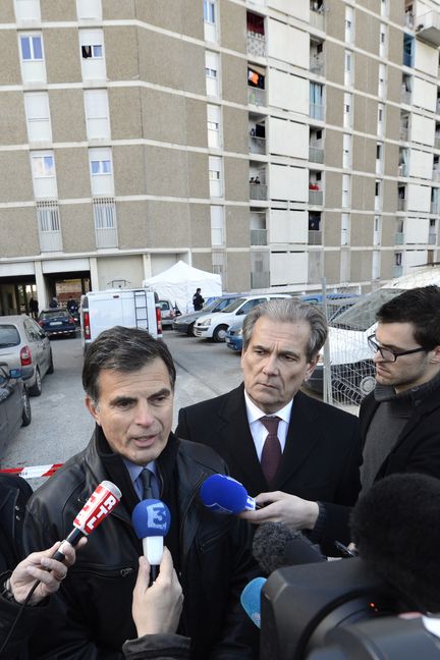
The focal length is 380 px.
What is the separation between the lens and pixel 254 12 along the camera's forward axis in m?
22.4

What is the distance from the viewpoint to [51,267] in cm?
2064

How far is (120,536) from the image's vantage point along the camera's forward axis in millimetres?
1278

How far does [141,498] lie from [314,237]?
27.5 meters

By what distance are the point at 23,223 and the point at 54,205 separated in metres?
1.83

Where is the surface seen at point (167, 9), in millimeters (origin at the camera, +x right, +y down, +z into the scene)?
(-2705, -16517, 19609)

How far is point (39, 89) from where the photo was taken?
19.0 m

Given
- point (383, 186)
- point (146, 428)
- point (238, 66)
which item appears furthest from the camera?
point (383, 186)

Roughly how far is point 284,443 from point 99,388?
3.25 ft

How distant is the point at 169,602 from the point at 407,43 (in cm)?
4017

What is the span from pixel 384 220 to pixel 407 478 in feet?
110

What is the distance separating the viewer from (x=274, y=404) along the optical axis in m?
1.92

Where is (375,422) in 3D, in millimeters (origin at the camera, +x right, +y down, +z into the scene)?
(897, 533, 2197)

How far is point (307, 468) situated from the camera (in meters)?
1.85

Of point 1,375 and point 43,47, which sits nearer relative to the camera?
point 1,375

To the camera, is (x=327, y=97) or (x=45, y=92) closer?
(x=45, y=92)

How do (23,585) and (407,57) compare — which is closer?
(23,585)

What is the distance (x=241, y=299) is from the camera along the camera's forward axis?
14047 mm

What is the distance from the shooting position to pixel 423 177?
32375 mm

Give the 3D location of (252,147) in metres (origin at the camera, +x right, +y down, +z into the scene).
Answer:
(2.03, -11.56, 24.05)

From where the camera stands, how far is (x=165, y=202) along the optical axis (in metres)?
21.0

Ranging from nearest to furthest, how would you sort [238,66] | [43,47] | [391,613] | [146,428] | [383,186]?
[391,613]
[146,428]
[43,47]
[238,66]
[383,186]

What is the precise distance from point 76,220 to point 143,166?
452cm
